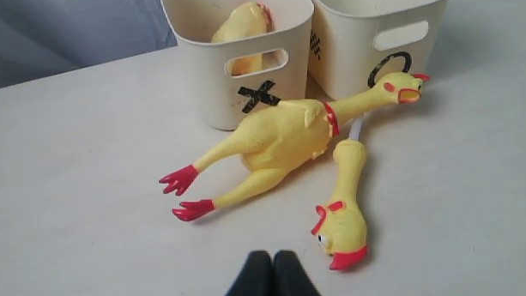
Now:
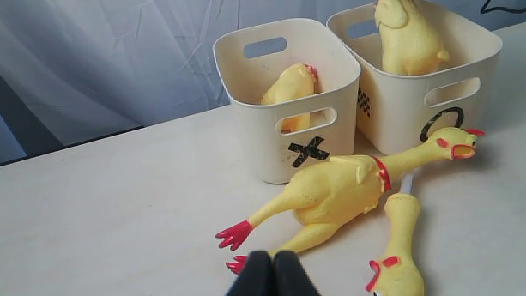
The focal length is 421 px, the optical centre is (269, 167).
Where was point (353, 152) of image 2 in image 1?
[304, 97]
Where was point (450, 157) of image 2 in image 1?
[396, 101]
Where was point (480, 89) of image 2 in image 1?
[428, 34]
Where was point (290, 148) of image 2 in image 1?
[240, 91]
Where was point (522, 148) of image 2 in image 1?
[468, 96]
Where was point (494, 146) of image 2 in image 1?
[440, 93]
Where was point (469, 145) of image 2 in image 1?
[415, 89]
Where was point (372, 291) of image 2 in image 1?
[317, 234]
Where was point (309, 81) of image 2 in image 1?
[261, 22]
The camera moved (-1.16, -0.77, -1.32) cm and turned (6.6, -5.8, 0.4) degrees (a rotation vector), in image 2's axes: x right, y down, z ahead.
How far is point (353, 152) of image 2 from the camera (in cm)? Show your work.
In image 1: (304, 97)
Lens distortion: small
With the camera's turn undone = (304, 97) rotated by (-6.6, 5.8, -0.4) degrees = (346, 145)
Shift in x = 346 − 353 = -7 px, too small to triangulate
Depth ≈ 62.3 cm
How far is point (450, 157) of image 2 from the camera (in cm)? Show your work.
In image 1: (396, 101)
Lens distortion: small
With the camera's turn undone = (396, 101) rotated by (-6.6, 5.8, -0.4) degrees = (442, 148)
Shift in y = 148 − 157 = -9 px, too small to triangulate
Depth ≈ 53.4 cm
